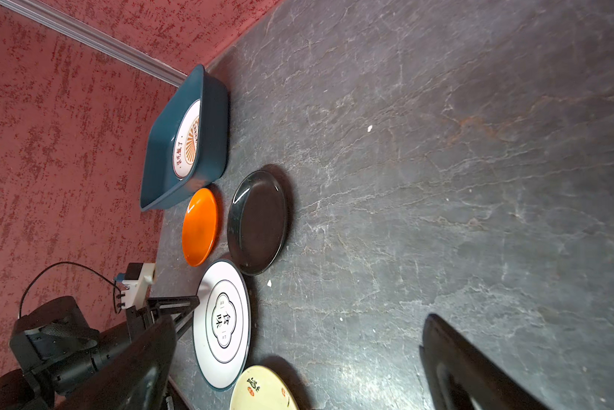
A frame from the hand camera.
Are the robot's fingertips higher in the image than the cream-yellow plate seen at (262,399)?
Yes.

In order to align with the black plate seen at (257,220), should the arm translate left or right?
Easy: left.

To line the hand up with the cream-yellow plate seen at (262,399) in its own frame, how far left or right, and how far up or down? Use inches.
You'd move 1.5 in to the left and 11.2 in down.

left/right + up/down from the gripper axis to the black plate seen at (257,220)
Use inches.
The sideways and vertical offset from the gripper's axis to the black plate seen at (257,220) is 2.2 in to the left and 5.5 in down.

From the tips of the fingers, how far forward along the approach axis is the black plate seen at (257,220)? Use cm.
Something like 28.1 cm.

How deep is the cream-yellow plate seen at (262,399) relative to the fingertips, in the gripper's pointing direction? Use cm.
11.3 cm or so.

